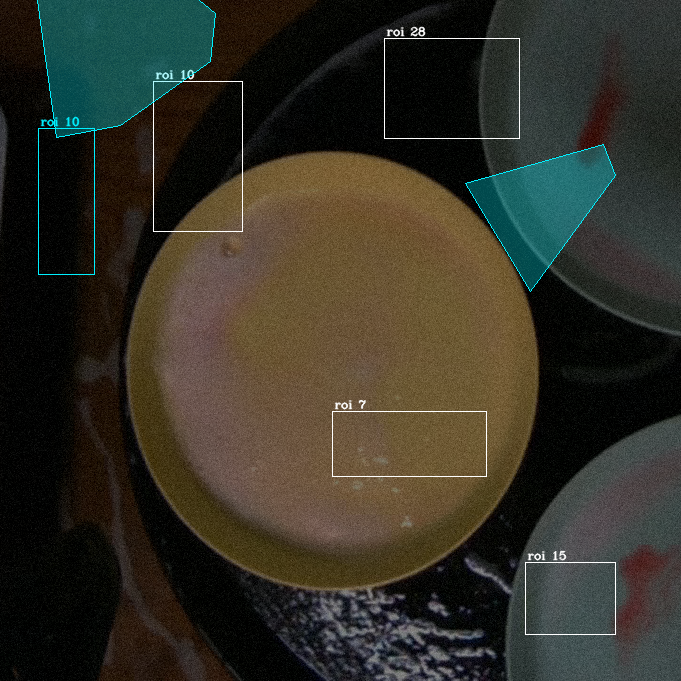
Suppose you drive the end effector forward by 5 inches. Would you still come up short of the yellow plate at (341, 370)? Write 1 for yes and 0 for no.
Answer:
1
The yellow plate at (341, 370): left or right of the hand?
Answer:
left
